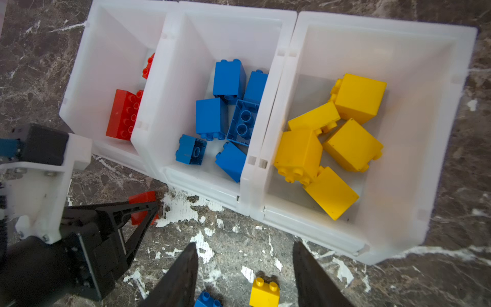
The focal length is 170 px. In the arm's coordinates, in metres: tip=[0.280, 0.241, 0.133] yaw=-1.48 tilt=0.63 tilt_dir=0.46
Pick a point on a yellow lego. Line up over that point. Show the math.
Yellow lego: at (357, 93)
Going straight down, the gripper lands at: (263, 217)
Offset right in the image: about 0.094 m
Offset up in the image: about 0.114 m
Image right, in the arm's axes = (cos(yaw), sin(yaw)) = (cos(-1.48), sin(-1.48)) = (0.091, -0.996)
Image up, in the arm's axes = (-sin(yaw), cos(yaw)) = (0.996, 0.091)
Move = offset right * image right + offset up * image up = 0.094 * (0.091, -0.996) + 0.114 * (0.996, 0.091) = (0.122, -0.083) m
New position = tip + move = (0.280, 0.241) + (0.122, -0.083) = (0.402, 0.158) m
Distance to move = sqrt(0.122^2 + (-0.083)^2) = 0.148 m
Lined up before the move (within 0.02 m)? 0.148 >= 0.02, so no
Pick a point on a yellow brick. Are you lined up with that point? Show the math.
Yellow brick: at (297, 161)
Going straight down, the gripper lands at: (263, 217)
Offset right in the image: about 0.034 m
Offset up in the image: about 0.050 m
Image right, in the arm's axes = (cos(yaw), sin(yaw)) = (cos(-1.48), sin(-1.48)) = (0.091, -0.996)
Image up, in the arm's axes = (-sin(yaw), cos(yaw)) = (0.996, 0.091)
Move = offset right * image right + offset up * image up = 0.034 * (0.091, -0.996) + 0.050 * (0.996, 0.091) = (0.053, -0.029) m
New position = tip + move = (0.280, 0.241) + (0.053, -0.029) = (0.333, 0.212) m
Distance to move = sqrt(0.053^2 + (-0.029)^2) = 0.060 m
Lined up (within 0.02 m)? 0.060 >= 0.02, so no
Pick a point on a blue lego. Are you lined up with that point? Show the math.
Blue lego: at (229, 81)
Going straight down, the gripper lands at: (263, 217)
Offset right in the image: about -0.038 m
Offset up in the image: about 0.141 m
Image right, in the arm's axes = (cos(yaw), sin(yaw)) = (cos(-1.48), sin(-1.48)) = (0.091, -0.996)
Image up, in the arm's axes = (-sin(yaw), cos(yaw)) = (0.996, 0.091)
Move = offset right * image right + offset up * image up = -0.038 * (0.091, -0.996) + 0.141 * (0.996, 0.091) = (0.137, 0.051) m
New position = tip + move = (0.280, 0.241) + (0.137, 0.051) = (0.417, 0.292) m
Distance to move = sqrt(0.137^2 + 0.051^2) = 0.146 m
Lined up (within 0.02 m)? 0.146 >= 0.02, so no
